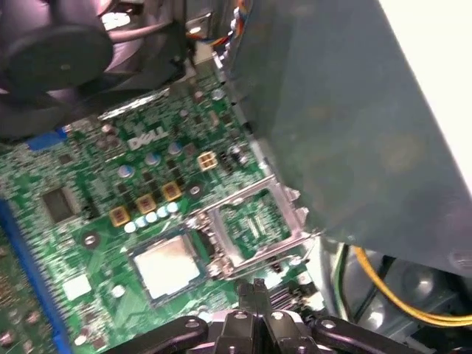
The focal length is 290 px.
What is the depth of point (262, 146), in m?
0.216
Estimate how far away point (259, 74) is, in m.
0.165
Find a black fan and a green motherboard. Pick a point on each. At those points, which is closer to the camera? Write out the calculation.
Black fan: pixel (68, 69), depth ≈ 10.7 cm
Green motherboard: pixel (105, 203), depth ≈ 19.4 cm
Comparison: 10.7 < 19.4
Closer to the camera: black fan
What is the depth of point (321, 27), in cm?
10.1
